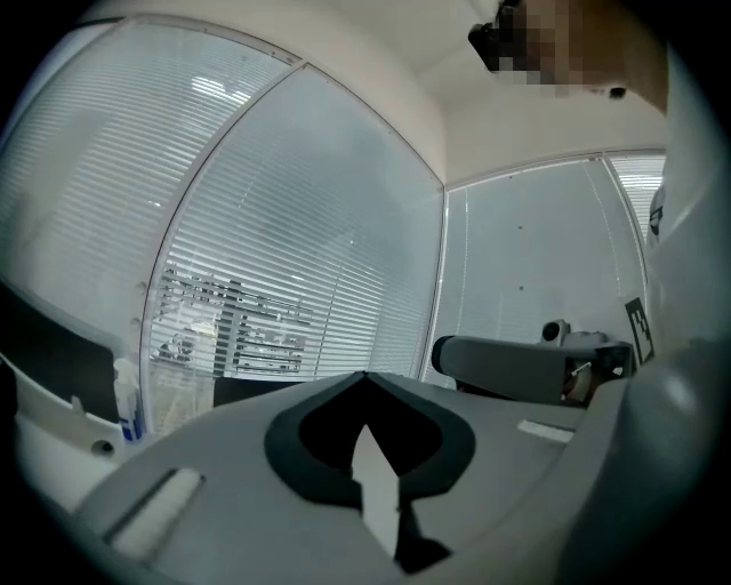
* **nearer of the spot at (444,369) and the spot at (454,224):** the spot at (444,369)
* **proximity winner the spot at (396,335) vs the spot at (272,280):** the spot at (272,280)
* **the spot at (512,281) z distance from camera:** 74 cm
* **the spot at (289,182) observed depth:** 48 cm
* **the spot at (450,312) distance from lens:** 96 cm
